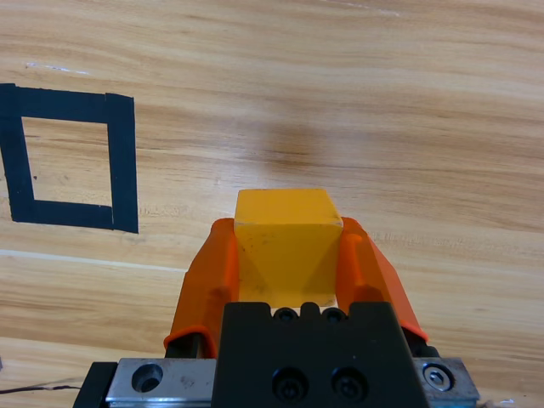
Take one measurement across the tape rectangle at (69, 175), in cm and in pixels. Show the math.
Real size ≈ 10.0 cm
Endpoints: (69, 92), (69, 224)
Size in the image = 224 - 92 = 132 px
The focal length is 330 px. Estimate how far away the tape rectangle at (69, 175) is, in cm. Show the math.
Depth = focal length × real size / size in the image = 330 × 10.0 / 132 = 25.0 cm
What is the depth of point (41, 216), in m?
0.260
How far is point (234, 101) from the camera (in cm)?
22.5
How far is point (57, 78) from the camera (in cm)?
22.4
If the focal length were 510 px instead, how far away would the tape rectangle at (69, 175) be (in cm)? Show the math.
Depth = focal length × real size / size in the image = 510 × 10.0 / 132 = 38.6 cm
